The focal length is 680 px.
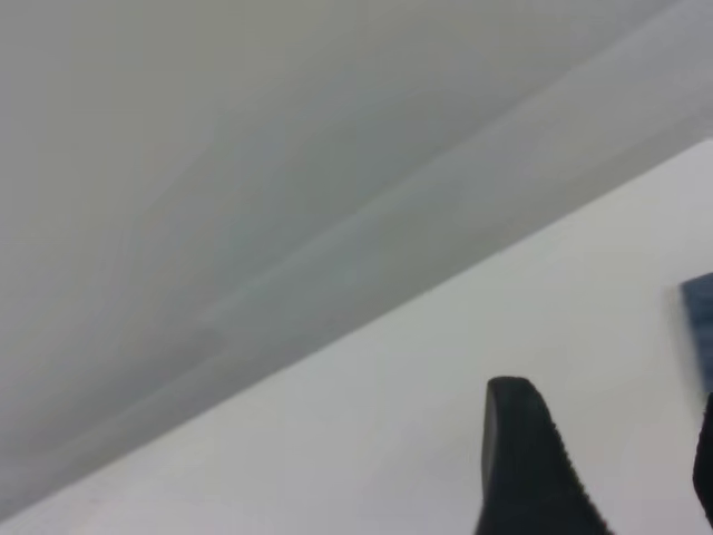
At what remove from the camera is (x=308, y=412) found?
13.60 inches

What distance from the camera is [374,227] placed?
389 mm

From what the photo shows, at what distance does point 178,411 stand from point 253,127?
187 millimetres

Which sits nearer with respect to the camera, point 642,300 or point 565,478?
point 565,478

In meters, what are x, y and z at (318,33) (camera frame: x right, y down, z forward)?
(-0.021, -0.110, 0.313)

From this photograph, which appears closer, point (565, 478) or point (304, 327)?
point (565, 478)

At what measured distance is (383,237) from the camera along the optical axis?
0.389m

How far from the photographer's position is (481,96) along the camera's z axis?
0.355 metres

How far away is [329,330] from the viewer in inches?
15.34

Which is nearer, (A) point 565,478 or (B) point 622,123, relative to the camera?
(A) point 565,478

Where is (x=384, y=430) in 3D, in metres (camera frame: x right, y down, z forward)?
(0.010, 0.072, 0.316)

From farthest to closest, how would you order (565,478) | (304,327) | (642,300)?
1. (304,327)
2. (642,300)
3. (565,478)

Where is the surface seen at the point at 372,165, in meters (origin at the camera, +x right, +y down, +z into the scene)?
(0.005, -0.060, 0.372)

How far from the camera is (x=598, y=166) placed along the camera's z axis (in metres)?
0.355

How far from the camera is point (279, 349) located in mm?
401

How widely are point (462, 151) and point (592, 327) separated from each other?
127mm

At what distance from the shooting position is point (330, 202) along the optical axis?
384 millimetres

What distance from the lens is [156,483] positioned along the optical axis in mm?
369

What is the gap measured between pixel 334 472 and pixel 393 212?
0.146m

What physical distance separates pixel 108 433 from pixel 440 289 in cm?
25.4

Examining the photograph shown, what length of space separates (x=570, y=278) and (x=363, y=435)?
0.120 metres

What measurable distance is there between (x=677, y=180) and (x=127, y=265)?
0.959ft

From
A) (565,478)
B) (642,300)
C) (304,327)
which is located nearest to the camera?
(565,478)
